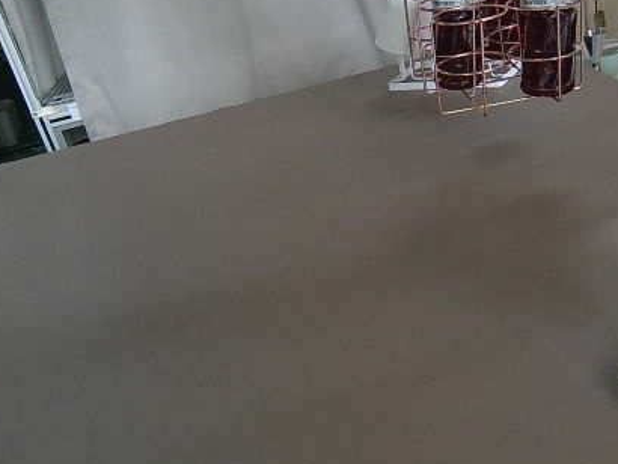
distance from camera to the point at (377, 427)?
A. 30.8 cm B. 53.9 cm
B.
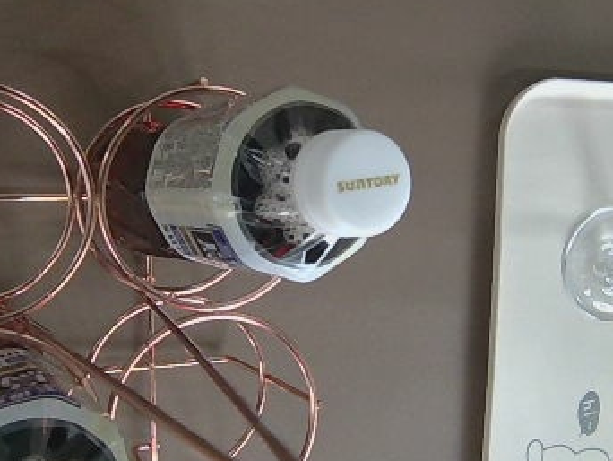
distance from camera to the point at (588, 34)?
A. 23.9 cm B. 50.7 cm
B.
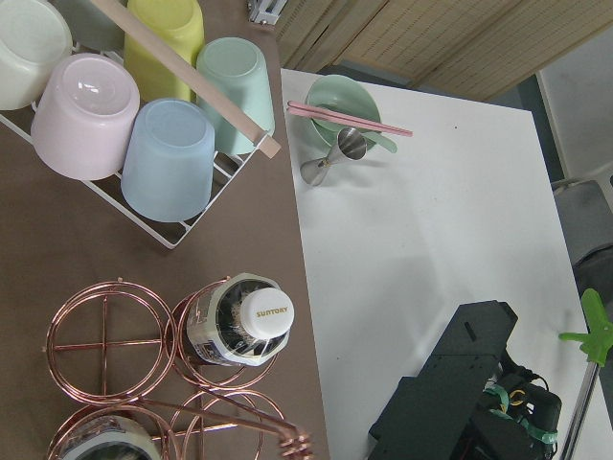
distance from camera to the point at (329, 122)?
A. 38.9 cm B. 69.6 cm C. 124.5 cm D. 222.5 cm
B.
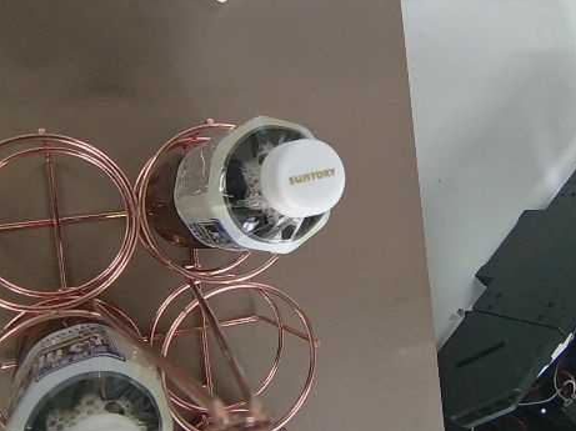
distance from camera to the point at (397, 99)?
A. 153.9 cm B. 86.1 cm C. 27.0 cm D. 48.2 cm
D.
